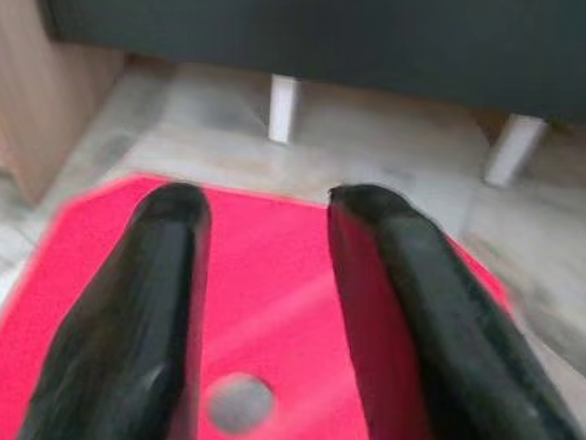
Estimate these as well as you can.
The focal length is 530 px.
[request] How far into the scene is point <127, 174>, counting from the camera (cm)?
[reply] 91.6
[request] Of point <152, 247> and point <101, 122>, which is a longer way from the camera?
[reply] point <101, 122>
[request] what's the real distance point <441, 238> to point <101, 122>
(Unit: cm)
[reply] 102.1
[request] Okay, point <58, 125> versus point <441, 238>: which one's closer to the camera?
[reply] point <441, 238>
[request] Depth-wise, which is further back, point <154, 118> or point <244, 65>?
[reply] point <154, 118>
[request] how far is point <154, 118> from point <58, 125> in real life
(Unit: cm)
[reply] 20.6
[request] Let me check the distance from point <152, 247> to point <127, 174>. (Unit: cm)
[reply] 89.8
